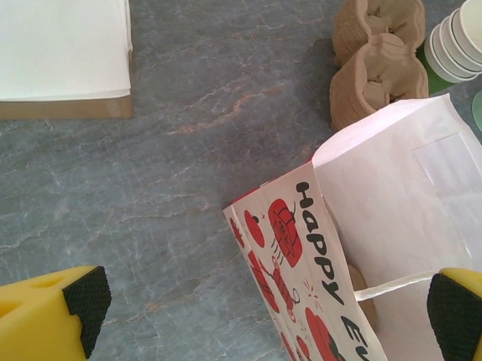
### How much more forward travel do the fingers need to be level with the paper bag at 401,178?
Still 6.8 in.

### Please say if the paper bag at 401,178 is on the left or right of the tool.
That's right.

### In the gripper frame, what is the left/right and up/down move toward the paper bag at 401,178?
It's 4.3 in right and 2.4 in down in the gripper's frame.

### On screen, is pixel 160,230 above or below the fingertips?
Pixel 160,230 appears above the fingertips in the frame.

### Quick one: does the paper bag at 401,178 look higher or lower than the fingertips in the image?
The paper bag at 401,178 is higher in the image.

